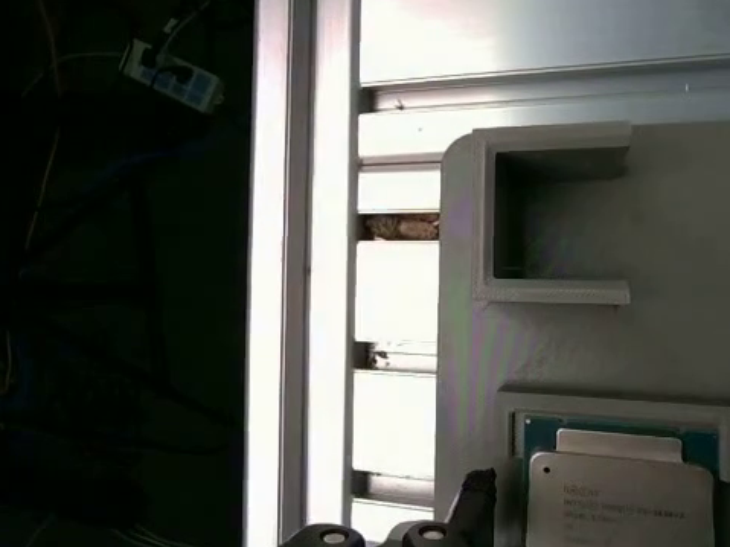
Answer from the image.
Question: Find the distance between the point at [662, 267] and the camera. In millimeters, please. Answer in a sentence.
Answer: The point at [662, 267] has a depth from the camera of 140 millimetres.

Question: Tell which is farther away: the point at [273, 52] or the point at [718, 470]. Answer in a sentence.
Answer: Ranking the point at [273, 52] and the point at [718, 470] by depth, the farther comes out as the point at [273, 52].

Question: If I'm looking through this camera, how far away is the point at [418, 421], in millimeters? Answer in a sentence.
Answer: Relative to the camera, the point at [418, 421] sits at a depth of 167 millimetres.

Question: Need to know if the point at [424, 89] is further from the camera than the cpu located at [619, 535].
Answer: Yep

Question: Find the depth of the point at [416, 9]. In millimeters, please. Answer in a sentence.
Answer: Seen from the camera, the point at [416, 9] lies at a depth of 172 millimetres.

Question: From where this photo was taken, how far away is the point at [441, 463], in millimeters? Answer in a sentence.
Answer: The distance between the lens and the point at [441, 463] is 165 millimetres.

